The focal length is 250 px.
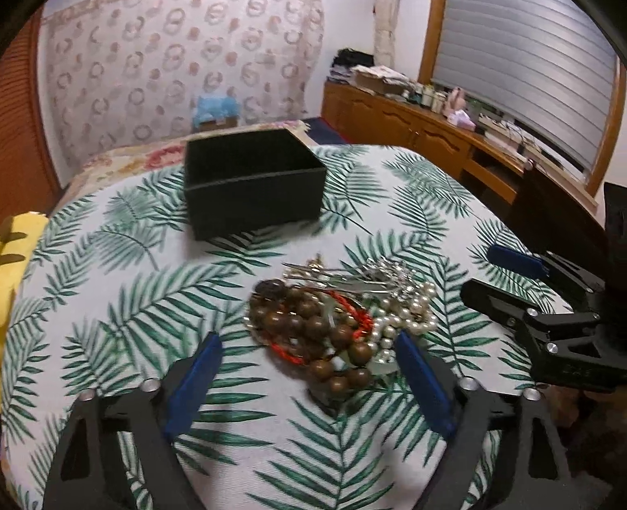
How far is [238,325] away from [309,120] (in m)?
1.542

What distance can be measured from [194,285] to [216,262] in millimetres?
28

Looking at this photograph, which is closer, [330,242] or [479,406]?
[479,406]

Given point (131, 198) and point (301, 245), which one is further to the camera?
point (131, 198)

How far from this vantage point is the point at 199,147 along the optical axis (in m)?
0.256

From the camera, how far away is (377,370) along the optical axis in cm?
13.5

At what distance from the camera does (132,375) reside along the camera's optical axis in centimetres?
12.0

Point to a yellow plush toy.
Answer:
(5, 283)

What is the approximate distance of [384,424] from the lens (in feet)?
0.403

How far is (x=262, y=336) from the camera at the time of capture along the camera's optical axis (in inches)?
6.02

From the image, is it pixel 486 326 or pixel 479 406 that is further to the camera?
pixel 486 326

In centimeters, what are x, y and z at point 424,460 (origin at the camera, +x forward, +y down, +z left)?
(10.3, 12.5, -7.0)

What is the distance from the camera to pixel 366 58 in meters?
1.625

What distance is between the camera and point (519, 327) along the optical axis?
9.7 centimetres

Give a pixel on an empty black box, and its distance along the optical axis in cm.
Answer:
(253,189), 19.8 cm

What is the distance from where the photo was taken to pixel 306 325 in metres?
0.132

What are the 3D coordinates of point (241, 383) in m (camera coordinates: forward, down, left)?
(0.133, 0.078, 0.044)

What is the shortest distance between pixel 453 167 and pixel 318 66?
1.531 m

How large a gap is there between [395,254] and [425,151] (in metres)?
1.358
